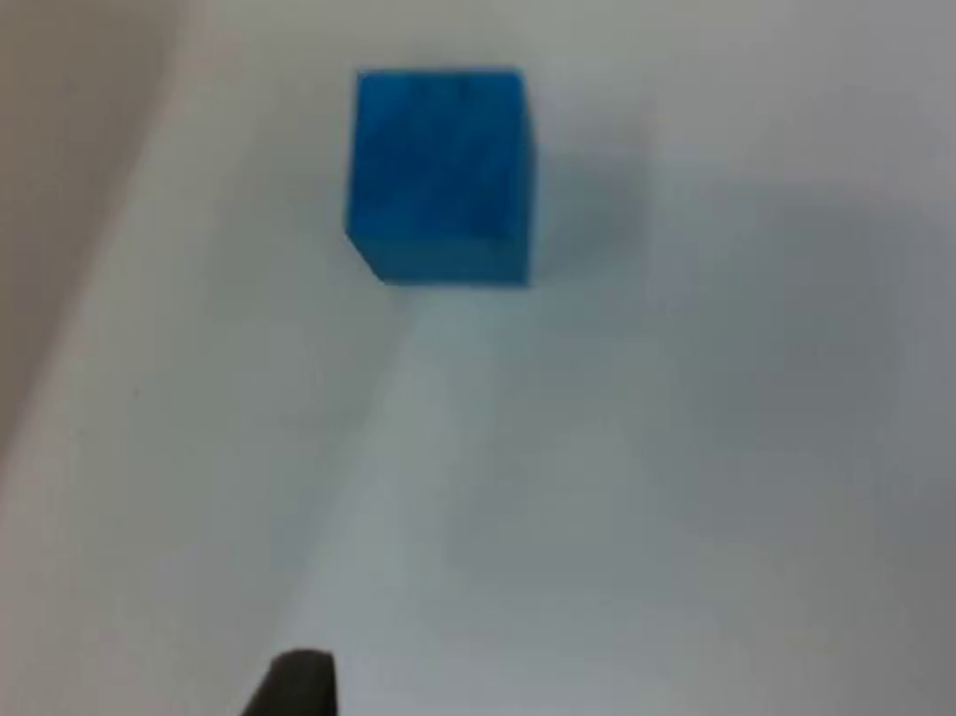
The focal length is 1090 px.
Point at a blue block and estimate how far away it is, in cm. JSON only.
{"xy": [442, 174], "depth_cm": 29.4}
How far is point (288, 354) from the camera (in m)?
0.342
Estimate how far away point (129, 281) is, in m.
0.359
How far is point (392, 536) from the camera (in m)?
0.324
